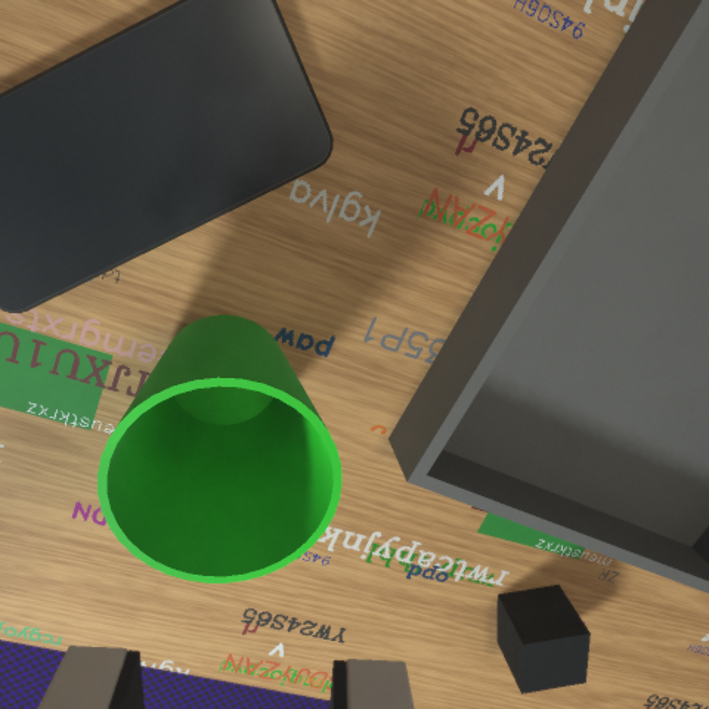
Operator: How far must the jaws travel forward to reach the level of the cup? Report lengths in cm. Return JSON.
Robot: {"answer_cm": 16.4}
Operator: How far sideways, vertically and forward or back is the phone from the tool tip? Report lengths in cm. Return JSON. Count left and down and forward as positive.
Robot: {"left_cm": 6.4, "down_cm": -6.7, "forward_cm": 18.2}
Operator: what depth is the tray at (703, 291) at
Report lengths in cm. Return JSON.
Robot: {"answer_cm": 31.0}
Operator: How deep is the cube relative to the fingertips, in the gripper's pointing direction? Report lengths in cm. Return JSON.
Robot: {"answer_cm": 17.8}
Operator: Where is the spot at (632, 253) relative to my fingertips, in my own frame? Report lengths in cm. Return JSON. Count left and down and forward as positive.
Robot: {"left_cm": -15.4, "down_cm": -1.9, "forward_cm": 21.6}
Operator: The tray — left of the gripper or not? Return JSON.
Robot: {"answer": false}
Operator: Is the gripper lined up with the spot at (488, 188) to within 4.4 centimetres? Return JSON.
Robot: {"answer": false}
